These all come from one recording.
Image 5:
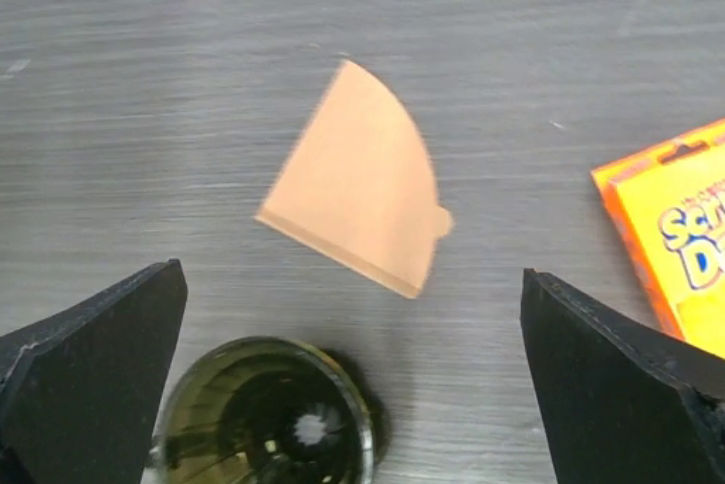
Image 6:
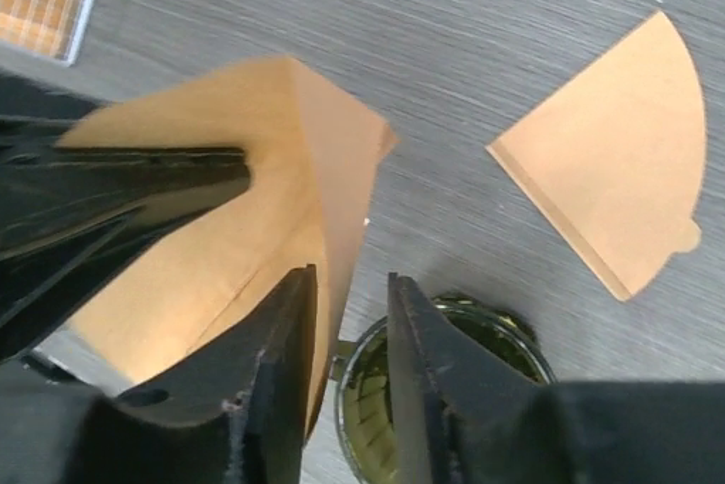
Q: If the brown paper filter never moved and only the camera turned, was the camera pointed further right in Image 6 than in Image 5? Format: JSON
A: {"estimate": "no"}
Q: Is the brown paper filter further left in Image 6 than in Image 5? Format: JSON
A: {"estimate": "no"}
